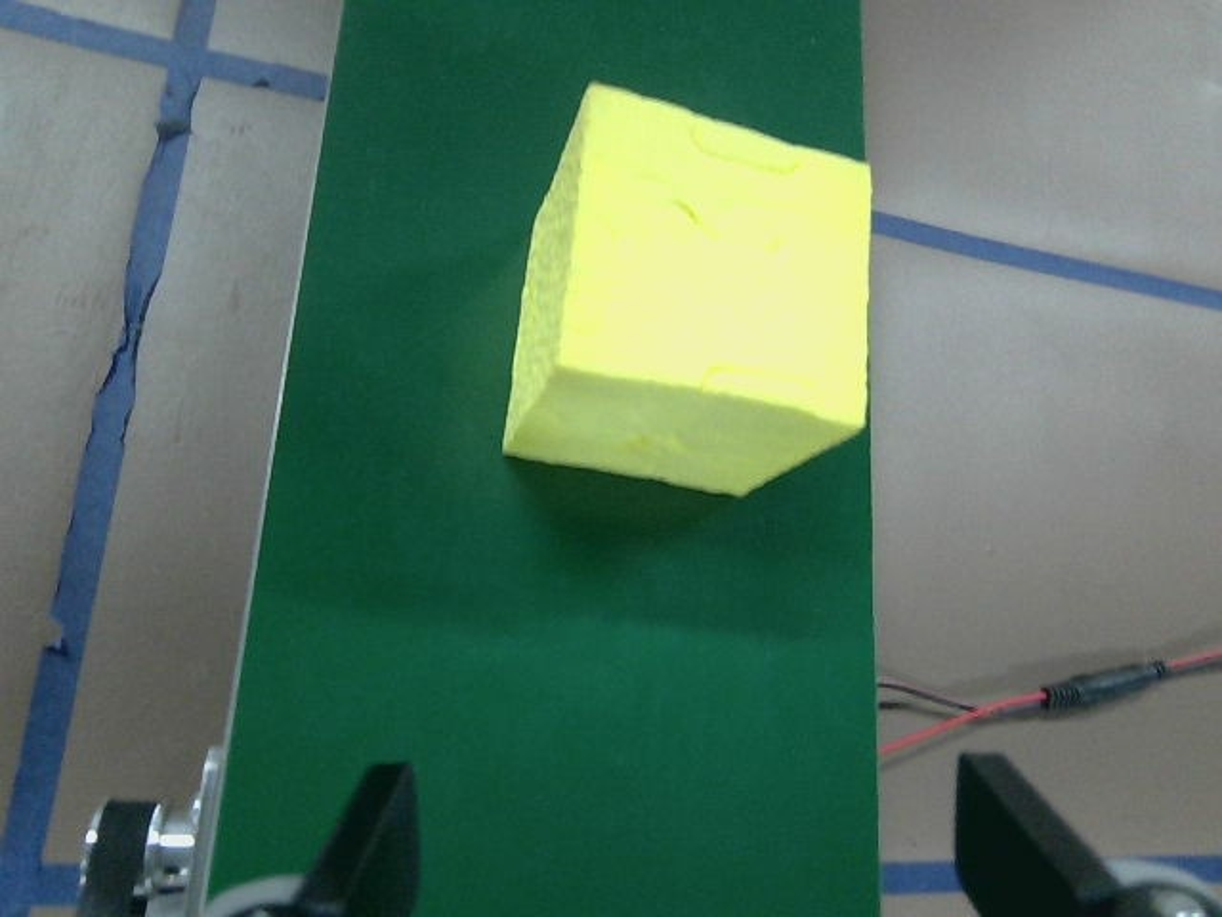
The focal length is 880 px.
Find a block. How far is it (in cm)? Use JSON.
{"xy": [690, 291], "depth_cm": 16.5}
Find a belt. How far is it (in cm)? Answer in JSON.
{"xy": [573, 671], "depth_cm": 20.4}
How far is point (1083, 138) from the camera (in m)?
0.40
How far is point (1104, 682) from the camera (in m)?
0.33
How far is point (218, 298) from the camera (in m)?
0.27
